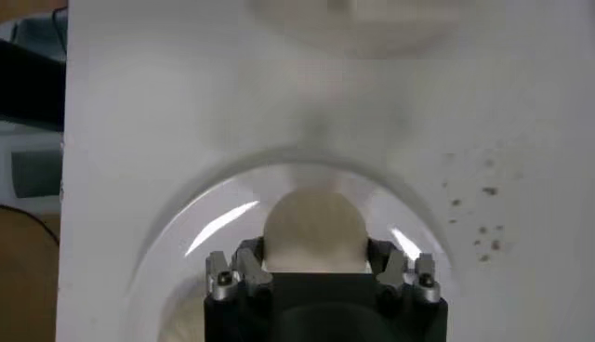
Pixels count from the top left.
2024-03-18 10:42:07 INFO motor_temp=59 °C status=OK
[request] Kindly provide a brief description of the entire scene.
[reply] A gripper with dark and metallic parts extends from the bottom edge towards a round, cream-coloured object that resembles a bun, with a shiny round plate beneath it and part of another pale object at the lower left. The white tabletop also bears a blurry, pale round item at the top and some small brown specks on the right. Dark and grey equipment and a cable are partly visible beyond the left edge of the table.
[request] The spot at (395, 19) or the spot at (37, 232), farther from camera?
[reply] the spot at (37, 232)
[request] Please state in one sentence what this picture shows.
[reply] The picture shows a black and silver gripper at a round, pale, bun-like object above a shiny plate on a white table.
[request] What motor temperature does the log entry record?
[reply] The log entry records a motor temperature of 59 °C.
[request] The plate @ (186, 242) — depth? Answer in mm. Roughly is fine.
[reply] roughly 293 mm
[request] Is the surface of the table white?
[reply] Yes, it is white.
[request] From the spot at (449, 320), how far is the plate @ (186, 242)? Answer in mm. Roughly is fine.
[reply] roughly 270 mm
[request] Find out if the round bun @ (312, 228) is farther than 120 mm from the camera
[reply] yes
